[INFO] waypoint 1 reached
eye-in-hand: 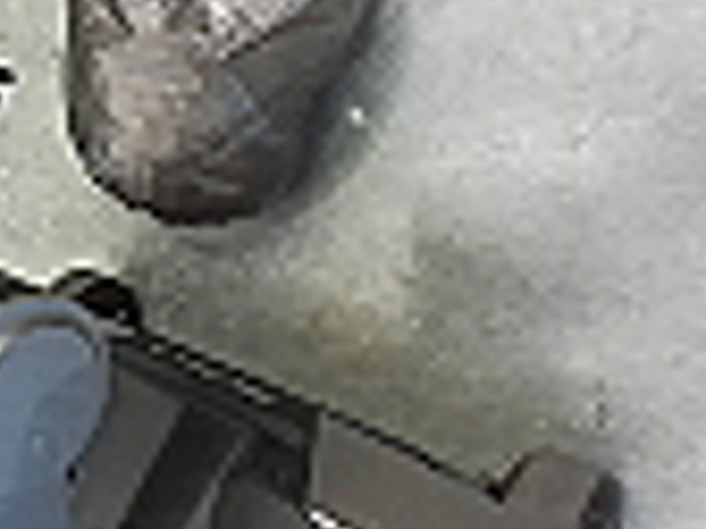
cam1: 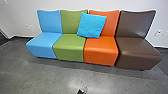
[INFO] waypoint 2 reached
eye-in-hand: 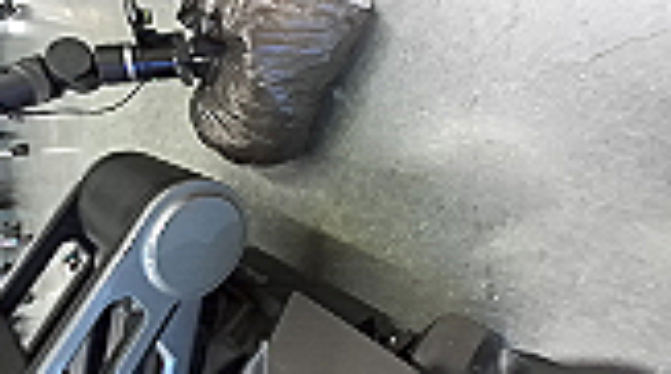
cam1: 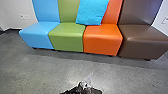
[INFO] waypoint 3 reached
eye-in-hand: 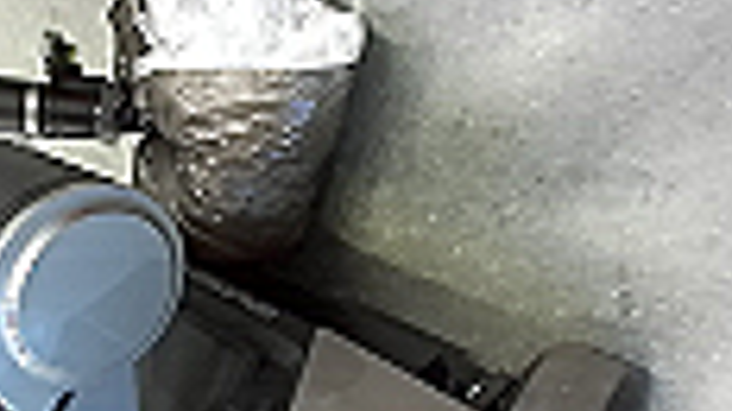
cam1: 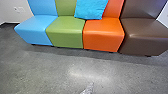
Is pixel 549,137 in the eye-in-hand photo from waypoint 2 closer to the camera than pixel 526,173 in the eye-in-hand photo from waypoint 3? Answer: yes
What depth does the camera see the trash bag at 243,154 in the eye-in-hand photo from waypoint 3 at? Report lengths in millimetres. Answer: 526
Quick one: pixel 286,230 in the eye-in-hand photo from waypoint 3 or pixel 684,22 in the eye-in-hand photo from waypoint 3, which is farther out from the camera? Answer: pixel 286,230 in the eye-in-hand photo from waypoint 3
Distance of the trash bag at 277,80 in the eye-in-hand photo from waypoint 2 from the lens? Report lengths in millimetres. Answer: 510
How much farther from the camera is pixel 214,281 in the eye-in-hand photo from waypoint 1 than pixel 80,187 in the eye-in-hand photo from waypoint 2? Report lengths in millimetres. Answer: 458
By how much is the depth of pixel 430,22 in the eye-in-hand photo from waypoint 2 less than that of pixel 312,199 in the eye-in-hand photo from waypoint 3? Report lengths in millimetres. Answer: 116
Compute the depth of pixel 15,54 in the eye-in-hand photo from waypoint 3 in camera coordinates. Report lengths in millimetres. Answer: 1059
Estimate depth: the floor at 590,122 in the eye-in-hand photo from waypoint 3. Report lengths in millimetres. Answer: 450
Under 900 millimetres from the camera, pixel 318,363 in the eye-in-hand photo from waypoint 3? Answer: yes
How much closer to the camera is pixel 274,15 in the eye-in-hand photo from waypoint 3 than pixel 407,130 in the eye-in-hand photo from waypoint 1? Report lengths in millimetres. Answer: 252
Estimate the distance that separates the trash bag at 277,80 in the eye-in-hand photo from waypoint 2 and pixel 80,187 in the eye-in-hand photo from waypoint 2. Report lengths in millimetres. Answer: 276
